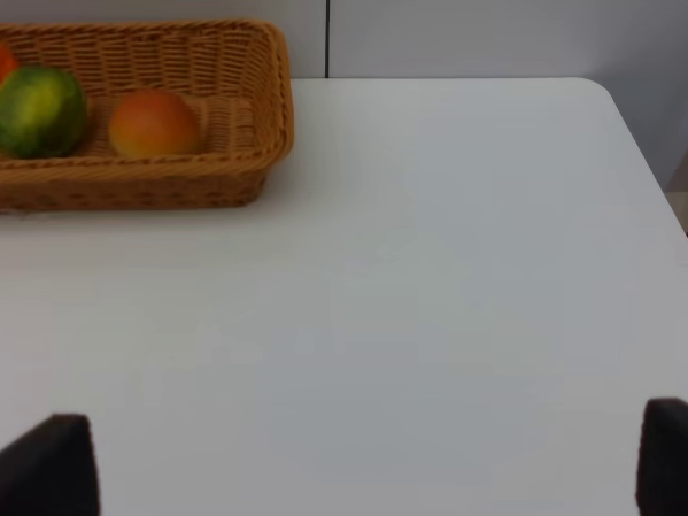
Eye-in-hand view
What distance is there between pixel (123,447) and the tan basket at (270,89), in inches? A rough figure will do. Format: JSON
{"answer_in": 12}

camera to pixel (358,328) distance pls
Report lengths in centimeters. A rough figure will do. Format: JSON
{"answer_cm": 46}

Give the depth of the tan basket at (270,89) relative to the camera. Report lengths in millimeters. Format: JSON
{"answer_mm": 562}

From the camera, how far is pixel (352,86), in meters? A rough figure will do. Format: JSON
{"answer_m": 0.65}

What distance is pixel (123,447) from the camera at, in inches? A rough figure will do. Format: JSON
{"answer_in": 16}

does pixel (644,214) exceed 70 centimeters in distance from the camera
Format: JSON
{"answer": false}

